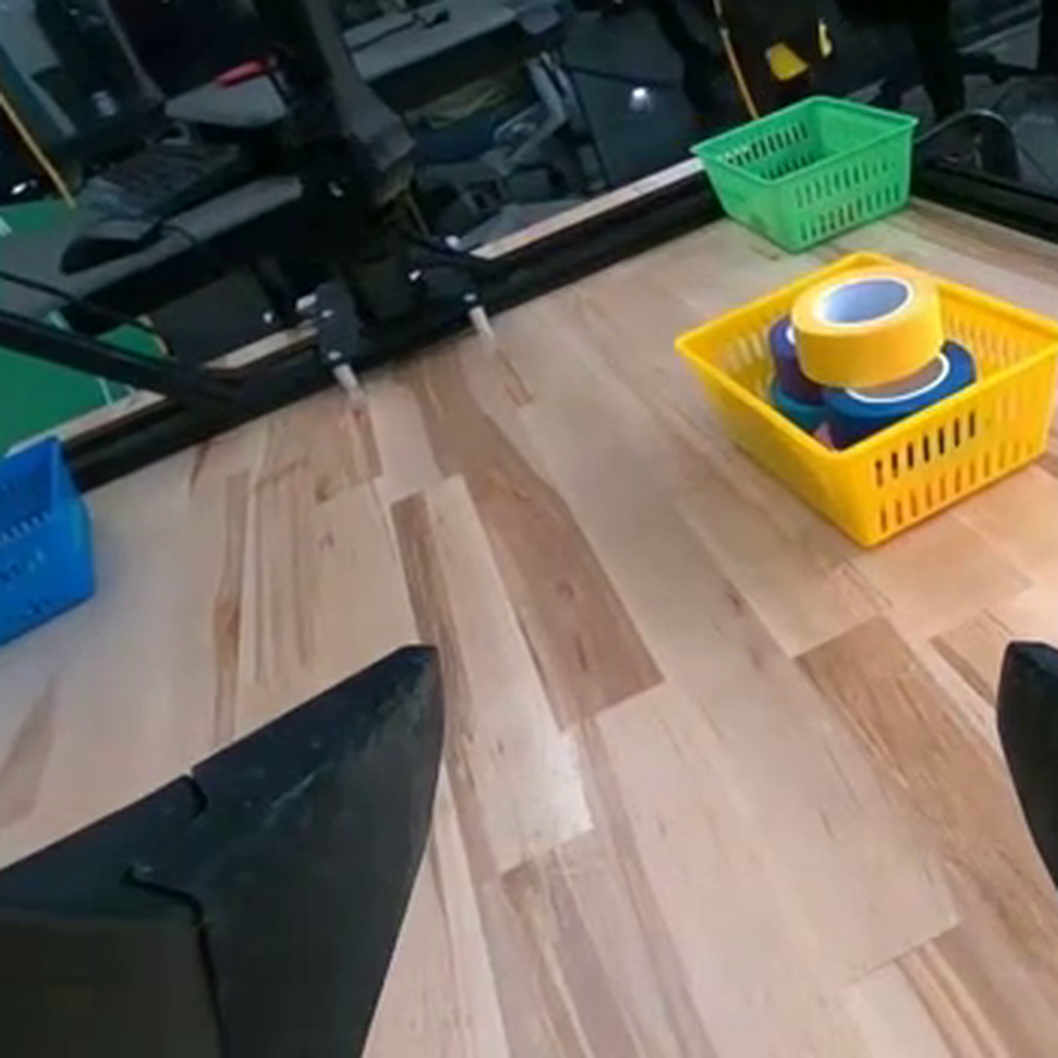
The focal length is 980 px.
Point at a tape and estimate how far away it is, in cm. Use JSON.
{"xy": [872, 312], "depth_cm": 41.1}
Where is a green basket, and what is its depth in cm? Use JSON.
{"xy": [811, 176], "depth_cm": 63.7}
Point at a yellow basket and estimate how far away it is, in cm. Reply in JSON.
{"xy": [911, 470], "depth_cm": 37.4}
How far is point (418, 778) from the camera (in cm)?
9.7
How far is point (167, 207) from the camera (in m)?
1.094
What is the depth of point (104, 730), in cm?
45.9
